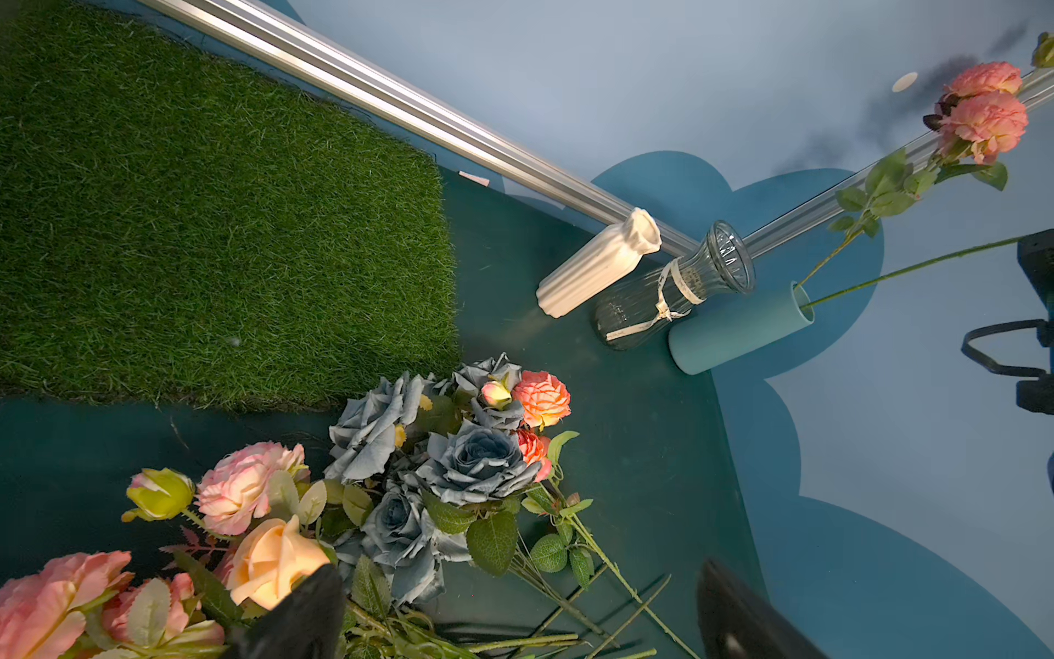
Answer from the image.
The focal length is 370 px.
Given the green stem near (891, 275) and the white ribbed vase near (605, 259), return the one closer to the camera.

the white ribbed vase

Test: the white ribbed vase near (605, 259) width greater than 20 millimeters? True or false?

true

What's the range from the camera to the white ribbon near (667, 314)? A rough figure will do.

509 millimeters

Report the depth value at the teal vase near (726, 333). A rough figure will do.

623 millimeters

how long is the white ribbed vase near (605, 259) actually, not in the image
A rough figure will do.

178 millimeters

